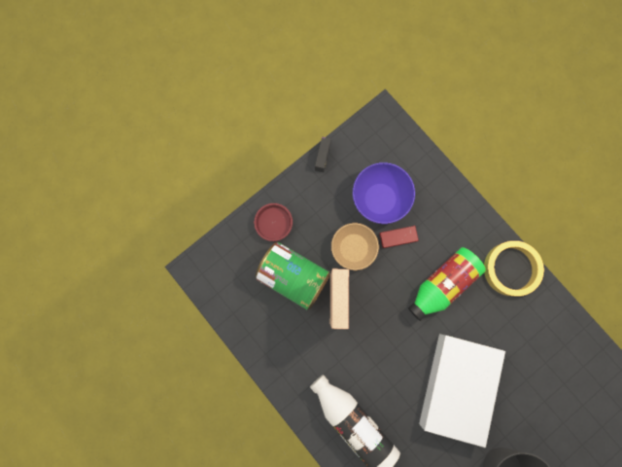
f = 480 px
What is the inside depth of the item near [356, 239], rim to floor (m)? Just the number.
0.025
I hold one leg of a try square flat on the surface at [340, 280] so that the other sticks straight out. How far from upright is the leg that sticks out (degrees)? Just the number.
0
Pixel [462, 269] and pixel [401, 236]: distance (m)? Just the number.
0.118
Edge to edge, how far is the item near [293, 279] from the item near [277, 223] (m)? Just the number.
0.009
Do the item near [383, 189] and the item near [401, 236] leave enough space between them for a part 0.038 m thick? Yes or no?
No.
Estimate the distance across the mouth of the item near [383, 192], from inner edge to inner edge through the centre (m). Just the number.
0.103
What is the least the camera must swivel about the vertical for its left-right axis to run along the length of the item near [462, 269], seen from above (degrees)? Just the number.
42
